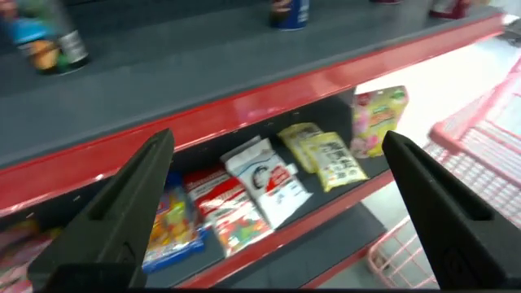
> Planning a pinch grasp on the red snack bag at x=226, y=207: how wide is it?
0.107 m
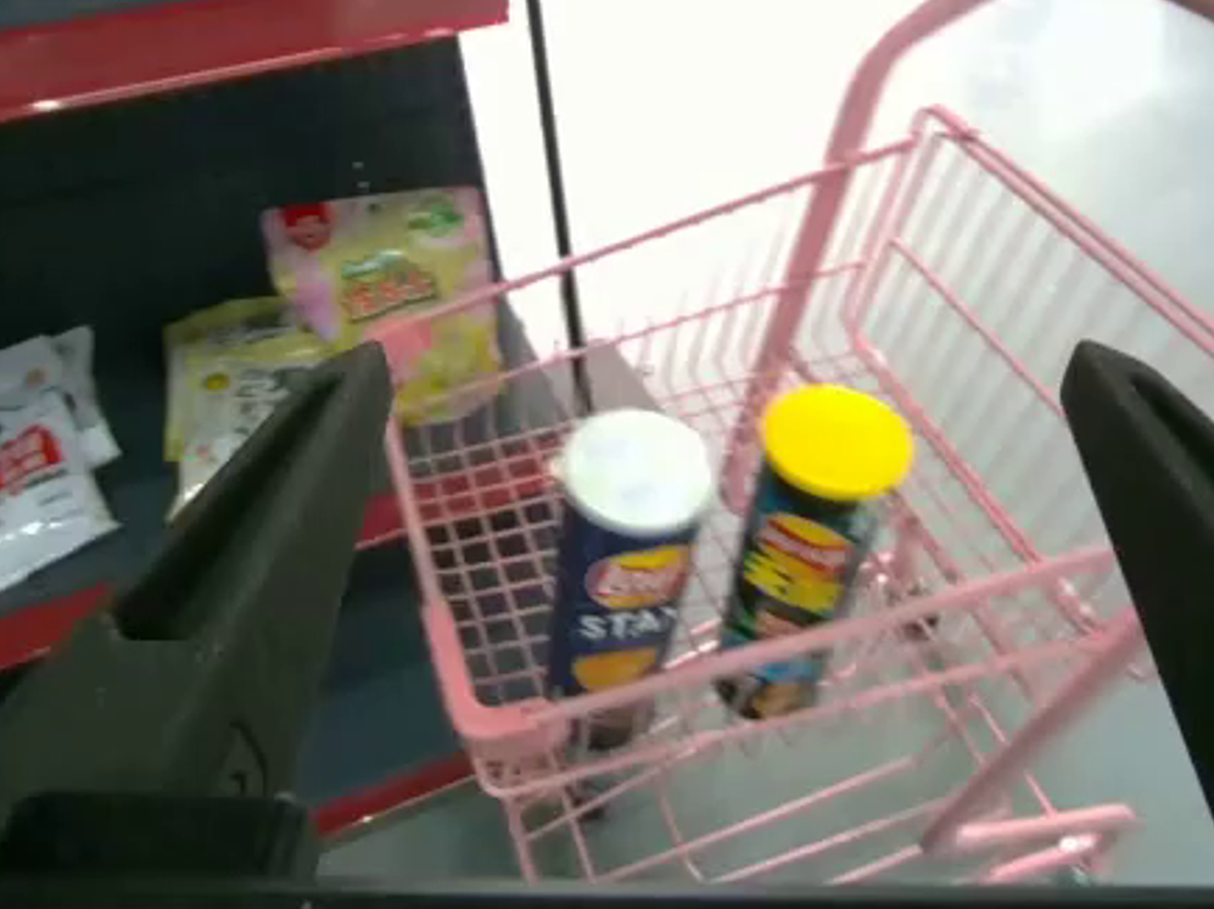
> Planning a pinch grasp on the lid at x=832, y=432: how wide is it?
0.062 m
